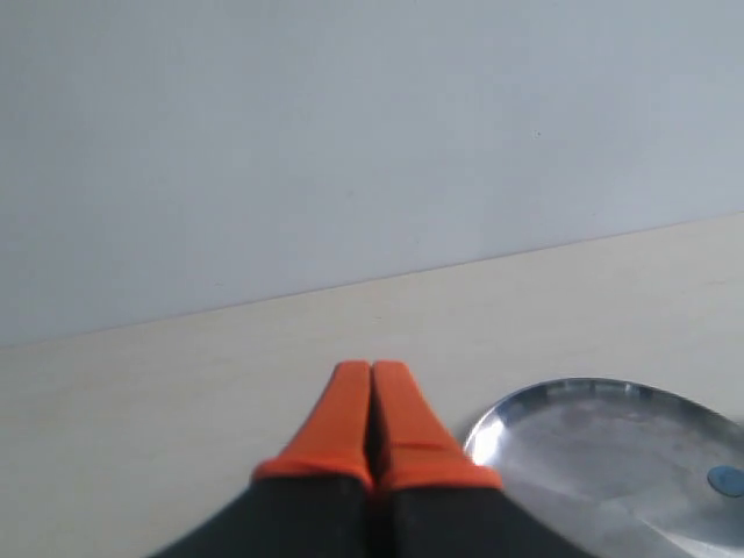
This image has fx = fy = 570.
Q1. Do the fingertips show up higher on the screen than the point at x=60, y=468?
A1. Yes

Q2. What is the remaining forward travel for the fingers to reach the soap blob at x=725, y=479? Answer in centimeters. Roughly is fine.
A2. 26 cm

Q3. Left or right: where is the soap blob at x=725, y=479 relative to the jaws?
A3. Right

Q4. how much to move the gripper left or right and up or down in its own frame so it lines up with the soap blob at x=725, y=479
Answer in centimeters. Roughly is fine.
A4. Right: 27 cm; down: 25 cm

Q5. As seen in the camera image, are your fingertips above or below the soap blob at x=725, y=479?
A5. Above

